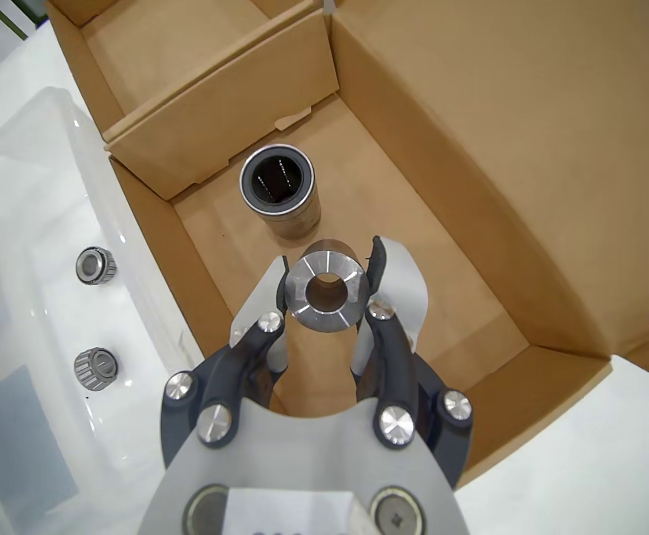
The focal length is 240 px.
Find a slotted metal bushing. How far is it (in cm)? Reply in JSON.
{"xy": [325, 321], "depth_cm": 11.0}
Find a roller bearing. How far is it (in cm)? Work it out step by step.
Position in the image: (96, 266)
Endpoints: (96, 246), (96, 284)
Apparent size = 284 - 246 = 38 px
Real size ≈ 3.7 cm
Depth = focal length · real size / apparent size = 240 · 3.7 / 38 = 23.4 cm
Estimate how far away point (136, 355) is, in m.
0.22
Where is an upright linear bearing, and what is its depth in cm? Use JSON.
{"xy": [279, 187], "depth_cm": 18.2}
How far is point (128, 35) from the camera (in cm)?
27.8
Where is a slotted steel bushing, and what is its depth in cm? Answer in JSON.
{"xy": [325, 295], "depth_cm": 11.7}
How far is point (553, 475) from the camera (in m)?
0.17
